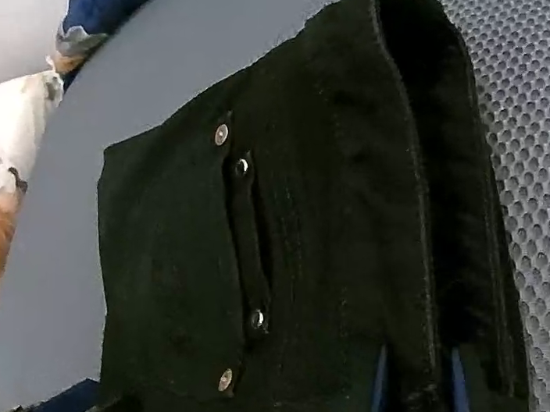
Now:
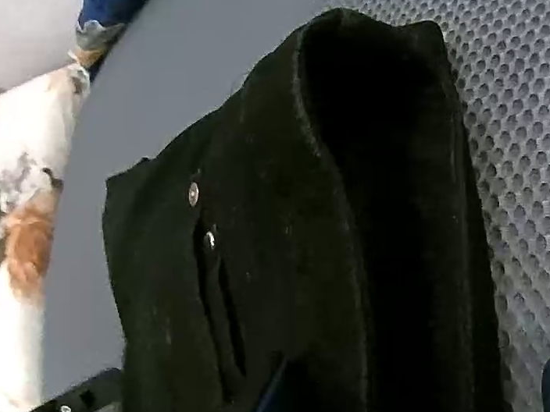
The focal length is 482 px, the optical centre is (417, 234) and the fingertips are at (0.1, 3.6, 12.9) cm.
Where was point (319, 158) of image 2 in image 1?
[393, 75]
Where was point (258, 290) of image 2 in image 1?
[301, 211]
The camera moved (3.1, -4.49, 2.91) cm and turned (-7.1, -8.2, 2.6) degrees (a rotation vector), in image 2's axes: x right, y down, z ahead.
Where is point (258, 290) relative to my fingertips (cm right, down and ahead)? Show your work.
Match in image 1: (301, 211)
Lens distortion: small
Corrected for the turn = (301, 211) rotated by (7.1, 8.2, -2.6) degrees = (369, 155)
Shift in y = 155 - 290 = -135 px
Pixels from centre = 155 - 234 = -79 px
Depth = (focal length · move down - pixels from centre · move ahead) / shift = (482 · (-4.49) - (-79) · 2.91) / (-135) = (-2164.18 - (-229.89)) / (-135) = -1934.29 / (-135) = 14.3 cm
Right of the camera ≈ -4.9 cm
Down from the camera ≈ 1.7 cm
Offset = (right, down, depth) - fingertips = (-4.9, 1.7, 14.3) - (0.1, 3.6, 12.9) = (-5.0, -1.9, 1.4) cm
Is that point where the fingertips would close? no
